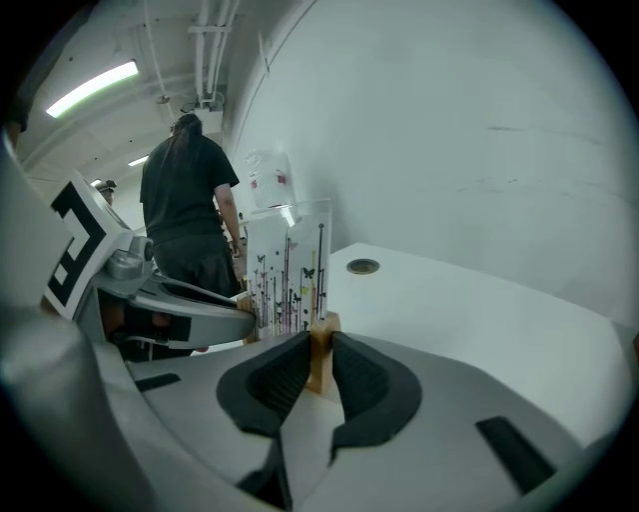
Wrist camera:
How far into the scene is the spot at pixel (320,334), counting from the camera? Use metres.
0.103 m or so.
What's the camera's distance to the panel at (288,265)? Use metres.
I'd estimate 0.119 m.
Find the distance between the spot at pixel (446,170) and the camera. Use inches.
The depth is 12.6 in.
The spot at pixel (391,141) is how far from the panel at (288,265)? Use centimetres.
56.3 cm
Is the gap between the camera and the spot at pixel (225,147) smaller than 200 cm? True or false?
False
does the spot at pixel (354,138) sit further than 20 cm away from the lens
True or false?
True
